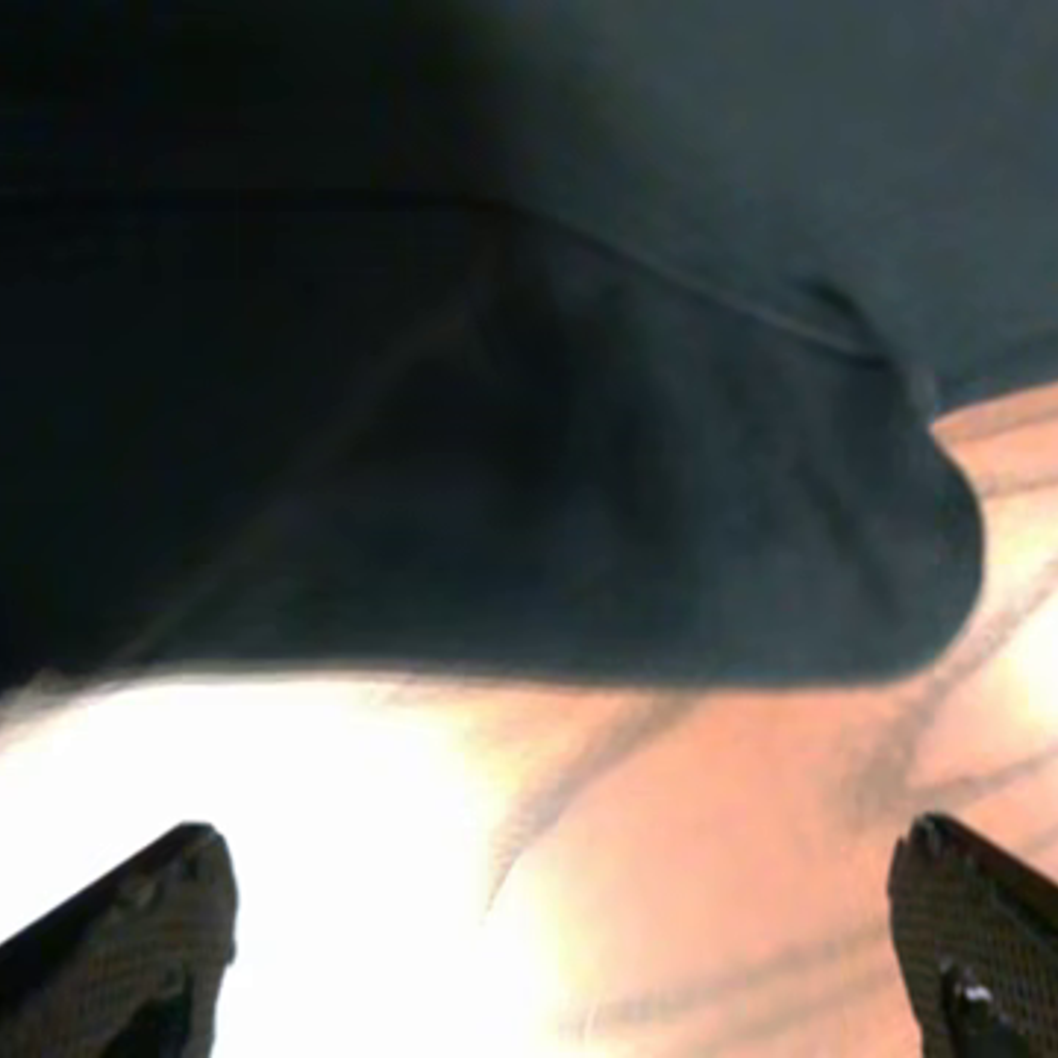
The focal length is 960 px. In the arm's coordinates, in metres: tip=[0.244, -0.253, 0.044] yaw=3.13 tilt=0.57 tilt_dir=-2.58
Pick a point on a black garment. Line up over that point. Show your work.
Black garment: at (242, 333)
Going straight down, the gripper lands at: (388, 705)
Gap right in the image ~ -0.020 m
Gap up in the image ~ 0.054 m
Image right, in the arm's axes = (cos(yaw), sin(yaw)) = (cos(3.13), sin(3.13)) = (-1.000, 0.012)
Image up, in the arm's axes = (-sin(yaw), cos(yaw)) = (-0.012, -1.000)
Move = gap right * image right + gap up * image up = -0.020 * (-1.000, 0.012) + 0.054 * (-0.012, -1.000) = (0.019, -0.054) m
Goal = tip + move = (0.244, -0.253) + (0.019, -0.054) = (0.263, -0.307) m
Length of the move = sqrt(0.019**2 + (-0.054)**2) = 0.057 m
Lined up before the move (within 0.02 m)? 0.057 >= 0.02, so no
